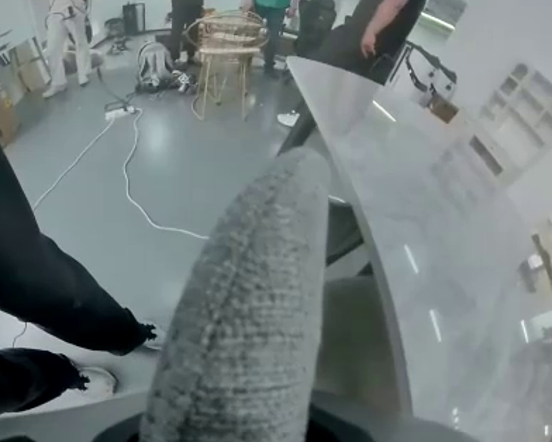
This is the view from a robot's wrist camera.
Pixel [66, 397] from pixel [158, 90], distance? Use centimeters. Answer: About 242.5 centimeters apart.
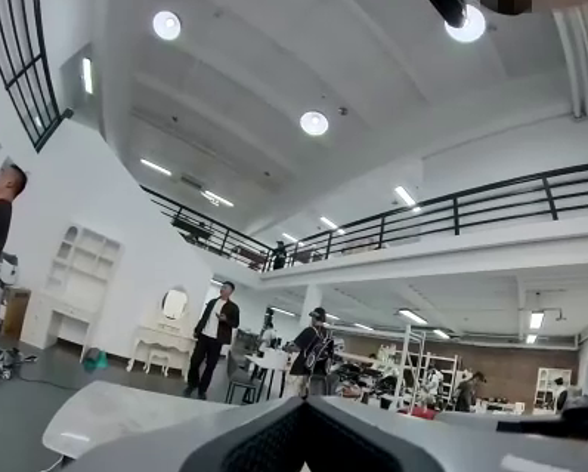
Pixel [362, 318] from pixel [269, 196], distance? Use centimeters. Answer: About 558.3 centimeters apart.
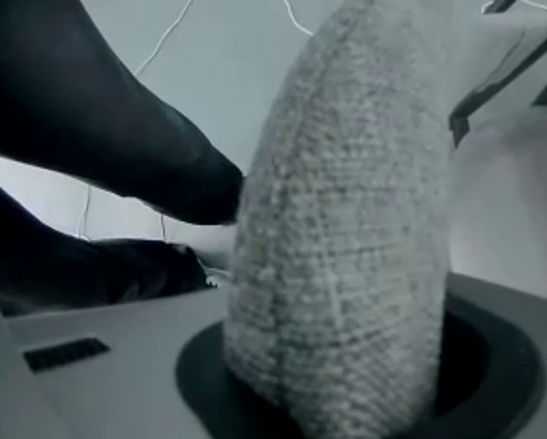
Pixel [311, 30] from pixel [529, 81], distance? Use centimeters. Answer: About 89.9 centimeters apart.
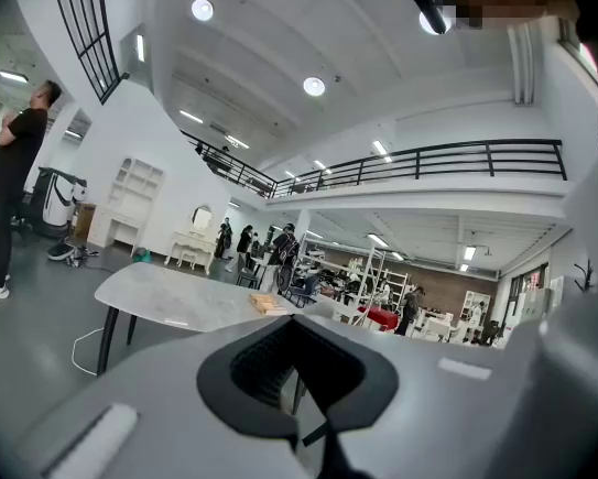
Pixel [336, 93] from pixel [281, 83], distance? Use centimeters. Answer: About 192.3 centimeters apart.
